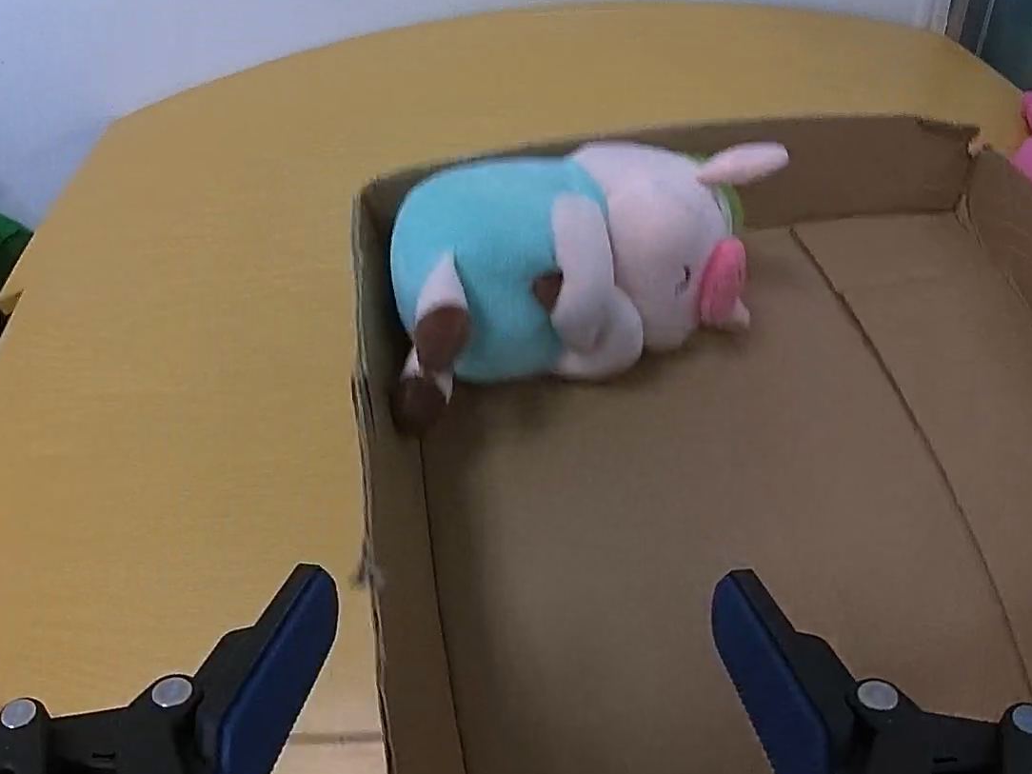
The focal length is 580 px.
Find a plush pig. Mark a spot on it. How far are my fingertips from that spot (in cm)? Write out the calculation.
Where the fingertips would meet: pixel (519, 563), depth ≈ 13.1 cm
Plush pig: pixel (525, 266), depth ≈ 22.5 cm
Forward = object depth − fingertip depth = 22.5 − 13.1 = 9.4 cm
Right of the fingertips ≈ 0.2 cm
Down from the fingertips ≈ -9.2 cm
Distance = √(forward² + right² + down²) = √(9.4² + 0.2² + (-9.2)²) = 13.2 cm
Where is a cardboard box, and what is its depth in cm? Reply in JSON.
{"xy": [933, 446], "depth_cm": 24.6}
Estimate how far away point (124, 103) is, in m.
0.62
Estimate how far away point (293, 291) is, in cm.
35.1
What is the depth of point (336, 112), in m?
0.50
